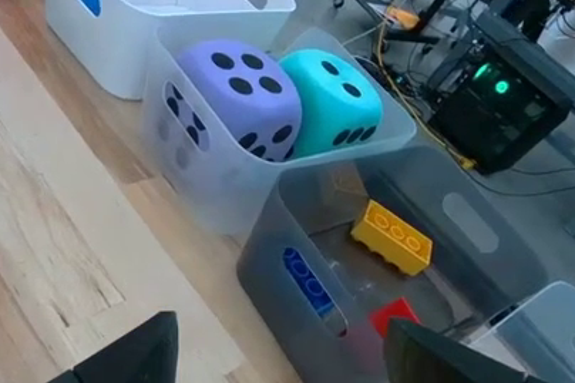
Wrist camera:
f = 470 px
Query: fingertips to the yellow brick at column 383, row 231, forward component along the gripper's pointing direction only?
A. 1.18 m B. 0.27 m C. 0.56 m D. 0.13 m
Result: B
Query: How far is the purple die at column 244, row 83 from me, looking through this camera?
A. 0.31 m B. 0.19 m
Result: A
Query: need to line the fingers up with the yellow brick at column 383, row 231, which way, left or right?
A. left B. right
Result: B
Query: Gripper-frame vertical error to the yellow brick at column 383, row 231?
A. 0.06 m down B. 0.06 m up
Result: A
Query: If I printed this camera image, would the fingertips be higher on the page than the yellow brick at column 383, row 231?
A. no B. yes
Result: A
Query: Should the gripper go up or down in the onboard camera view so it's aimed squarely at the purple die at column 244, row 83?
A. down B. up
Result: B
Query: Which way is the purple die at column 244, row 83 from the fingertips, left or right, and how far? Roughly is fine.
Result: 0.01 m left
